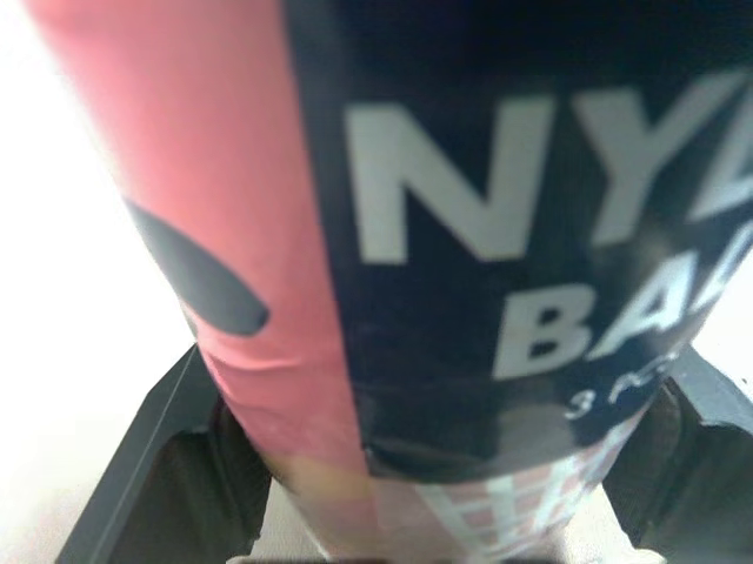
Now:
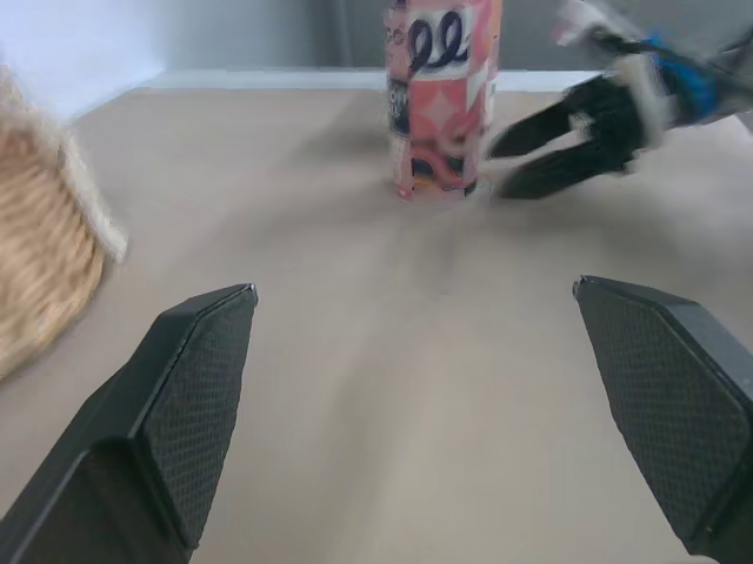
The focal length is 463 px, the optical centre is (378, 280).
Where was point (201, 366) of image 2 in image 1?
on the gripper
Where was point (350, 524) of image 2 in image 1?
out of view
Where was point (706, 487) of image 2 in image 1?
on the gripper
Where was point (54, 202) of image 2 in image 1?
out of view
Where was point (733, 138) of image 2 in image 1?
out of view
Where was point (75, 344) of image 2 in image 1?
out of view
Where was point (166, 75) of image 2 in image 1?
out of view
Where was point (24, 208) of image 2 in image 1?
out of view
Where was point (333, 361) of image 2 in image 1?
out of view
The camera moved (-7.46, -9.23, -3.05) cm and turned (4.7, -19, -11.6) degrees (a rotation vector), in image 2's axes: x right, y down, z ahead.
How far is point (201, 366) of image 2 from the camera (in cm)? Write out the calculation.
Match in image 1: it moves with the camera, so can't triangulate
Depth ≈ 7.1 cm
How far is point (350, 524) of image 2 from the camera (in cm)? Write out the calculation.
Match in image 1: out of view, so can't triangulate
Depth ≈ 16.7 cm
